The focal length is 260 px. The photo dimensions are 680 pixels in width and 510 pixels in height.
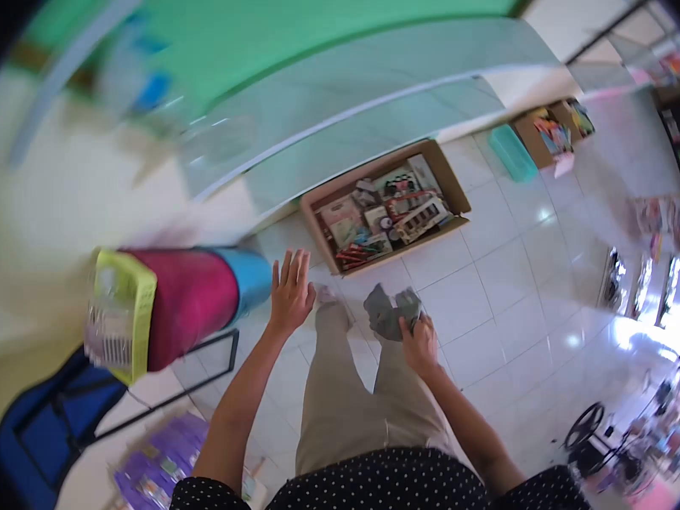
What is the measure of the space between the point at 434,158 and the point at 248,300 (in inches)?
35.14

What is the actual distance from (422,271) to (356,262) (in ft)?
1.087

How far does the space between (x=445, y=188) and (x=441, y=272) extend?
38.3cm

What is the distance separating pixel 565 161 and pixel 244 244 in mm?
1608

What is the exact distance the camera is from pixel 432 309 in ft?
3.751

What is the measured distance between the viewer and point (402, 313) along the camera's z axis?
45.9cm

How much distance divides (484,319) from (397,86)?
115.7 cm

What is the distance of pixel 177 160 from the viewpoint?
0.278m

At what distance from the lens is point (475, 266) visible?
3.577 feet

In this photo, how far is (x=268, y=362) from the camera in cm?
39.3

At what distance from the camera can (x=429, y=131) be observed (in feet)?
1.558

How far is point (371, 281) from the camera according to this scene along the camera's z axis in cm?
119.5

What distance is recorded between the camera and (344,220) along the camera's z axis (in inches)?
43.51

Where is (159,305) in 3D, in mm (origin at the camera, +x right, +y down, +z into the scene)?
(-383, 103, 449)

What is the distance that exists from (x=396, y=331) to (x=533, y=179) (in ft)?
3.757

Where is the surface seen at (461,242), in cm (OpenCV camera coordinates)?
(55.1, -6.0, 110.4)

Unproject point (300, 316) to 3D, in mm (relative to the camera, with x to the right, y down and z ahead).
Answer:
(-72, 110, 459)

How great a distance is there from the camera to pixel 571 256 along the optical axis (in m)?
1.045
